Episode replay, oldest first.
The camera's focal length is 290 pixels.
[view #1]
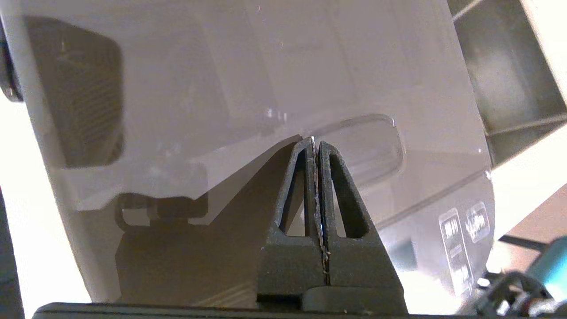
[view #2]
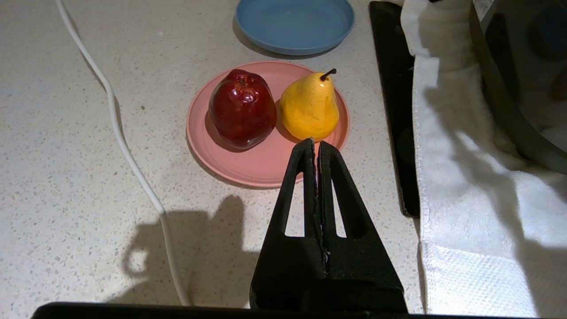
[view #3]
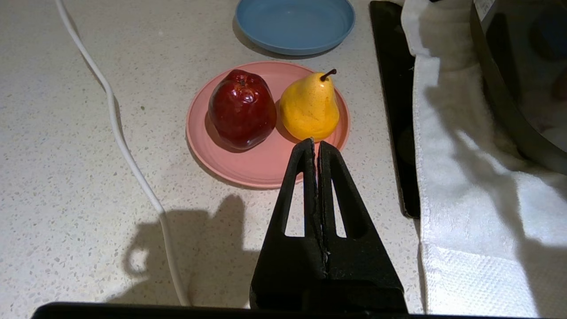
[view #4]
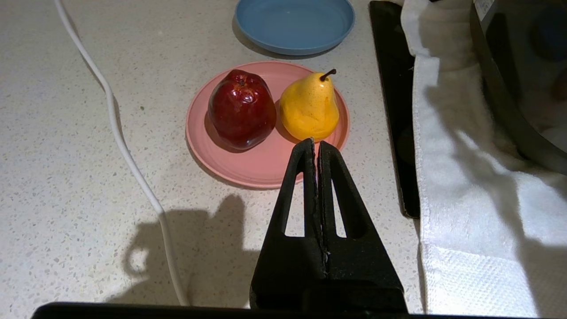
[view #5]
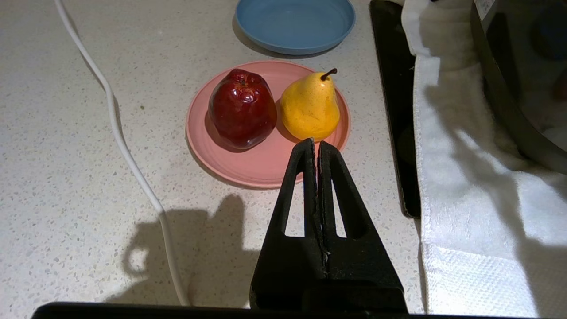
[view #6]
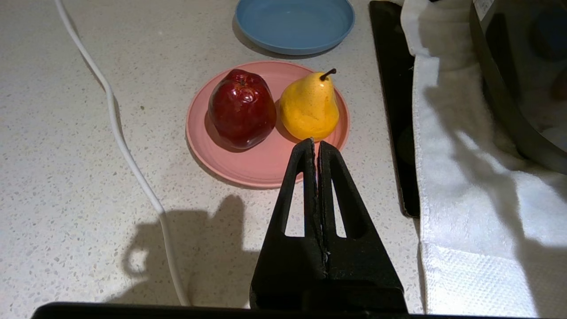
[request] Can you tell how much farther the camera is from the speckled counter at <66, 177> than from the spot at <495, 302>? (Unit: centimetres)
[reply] 5.9 centimeters
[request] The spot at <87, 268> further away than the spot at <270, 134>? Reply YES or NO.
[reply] NO
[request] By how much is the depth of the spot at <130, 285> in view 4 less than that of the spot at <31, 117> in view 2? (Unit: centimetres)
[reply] 10.2 centimeters
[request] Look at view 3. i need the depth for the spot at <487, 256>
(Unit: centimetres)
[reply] 29.0 centimeters
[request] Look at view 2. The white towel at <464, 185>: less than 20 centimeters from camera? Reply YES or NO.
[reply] NO
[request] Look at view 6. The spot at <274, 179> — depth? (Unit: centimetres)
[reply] 32.9 centimeters
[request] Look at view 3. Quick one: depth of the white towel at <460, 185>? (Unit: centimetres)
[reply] 33.1 centimeters
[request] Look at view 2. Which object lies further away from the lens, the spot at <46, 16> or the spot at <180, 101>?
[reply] the spot at <46, 16>
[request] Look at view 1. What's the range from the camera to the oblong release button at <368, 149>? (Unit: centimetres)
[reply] 17.4 centimeters
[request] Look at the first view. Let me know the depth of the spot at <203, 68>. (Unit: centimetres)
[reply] 14.0 centimeters
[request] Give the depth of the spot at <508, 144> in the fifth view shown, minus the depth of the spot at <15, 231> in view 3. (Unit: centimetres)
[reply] 6.6 centimeters
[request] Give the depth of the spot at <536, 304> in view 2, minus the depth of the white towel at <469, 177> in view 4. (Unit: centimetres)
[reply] -6.8 centimeters
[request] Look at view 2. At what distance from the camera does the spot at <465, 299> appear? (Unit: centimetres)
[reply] 27.0 centimeters
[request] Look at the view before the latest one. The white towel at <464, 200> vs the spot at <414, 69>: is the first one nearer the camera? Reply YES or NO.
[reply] YES
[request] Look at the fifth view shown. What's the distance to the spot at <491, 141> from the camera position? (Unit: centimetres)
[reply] 36.3 centimeters
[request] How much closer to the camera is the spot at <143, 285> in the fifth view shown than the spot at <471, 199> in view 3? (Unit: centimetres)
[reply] 5.2 centimeters
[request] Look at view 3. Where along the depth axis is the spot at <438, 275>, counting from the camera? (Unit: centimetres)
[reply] 28.0 centimeters
